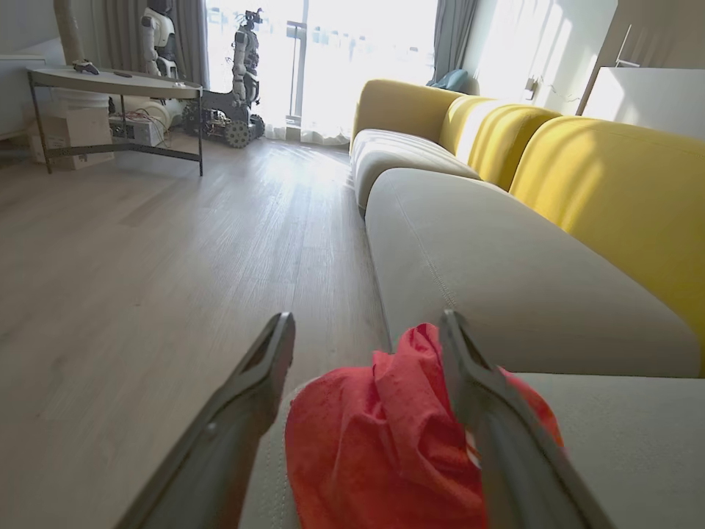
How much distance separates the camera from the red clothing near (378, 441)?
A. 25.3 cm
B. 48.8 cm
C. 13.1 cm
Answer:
A
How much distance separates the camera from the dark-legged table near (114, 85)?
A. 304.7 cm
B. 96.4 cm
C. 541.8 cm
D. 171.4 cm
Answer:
D
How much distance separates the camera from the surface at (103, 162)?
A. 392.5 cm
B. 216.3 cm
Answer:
B
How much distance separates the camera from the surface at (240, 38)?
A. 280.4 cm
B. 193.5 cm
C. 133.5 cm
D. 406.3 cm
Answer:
A
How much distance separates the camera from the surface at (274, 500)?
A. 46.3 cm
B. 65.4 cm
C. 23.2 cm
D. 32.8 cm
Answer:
D
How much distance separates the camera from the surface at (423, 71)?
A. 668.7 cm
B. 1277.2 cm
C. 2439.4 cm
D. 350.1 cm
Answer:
D
